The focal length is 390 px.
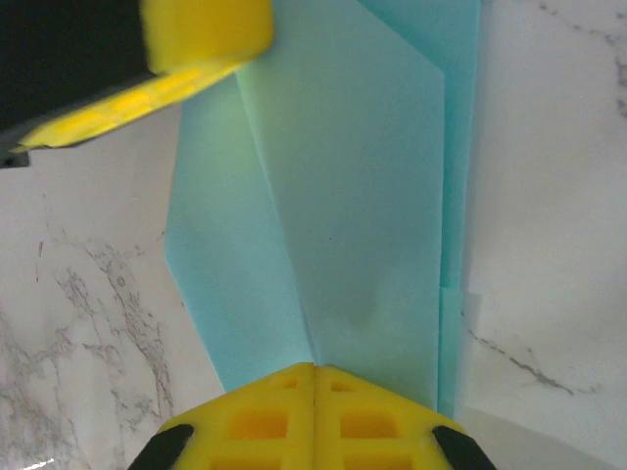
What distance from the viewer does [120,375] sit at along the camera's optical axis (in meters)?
0.15

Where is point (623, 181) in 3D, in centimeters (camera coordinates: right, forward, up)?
(5.1, 6.3, 0.9)

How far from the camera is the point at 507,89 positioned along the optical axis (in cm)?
7.4

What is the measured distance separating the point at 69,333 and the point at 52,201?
0.216 ft

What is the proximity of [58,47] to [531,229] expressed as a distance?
8.9cm

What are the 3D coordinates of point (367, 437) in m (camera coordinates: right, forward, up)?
(0.010, 0.072, -0.038)

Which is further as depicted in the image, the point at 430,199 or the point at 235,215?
the point at 235,215

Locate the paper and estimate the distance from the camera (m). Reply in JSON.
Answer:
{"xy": [362, 196], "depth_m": 0.085}

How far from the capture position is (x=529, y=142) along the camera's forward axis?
7.1cm

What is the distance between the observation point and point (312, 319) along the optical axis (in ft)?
0.31

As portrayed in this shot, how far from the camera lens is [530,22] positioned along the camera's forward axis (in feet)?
0.23

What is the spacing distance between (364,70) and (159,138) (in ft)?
0.28

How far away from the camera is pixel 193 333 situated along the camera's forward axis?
124mm

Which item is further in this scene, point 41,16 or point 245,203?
point 245,203

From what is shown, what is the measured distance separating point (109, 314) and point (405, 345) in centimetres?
12.6

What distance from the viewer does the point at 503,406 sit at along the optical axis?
7.2cm

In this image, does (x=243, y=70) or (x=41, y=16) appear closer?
(x=41, y=16)

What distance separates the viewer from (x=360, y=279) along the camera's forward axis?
8.6 cm
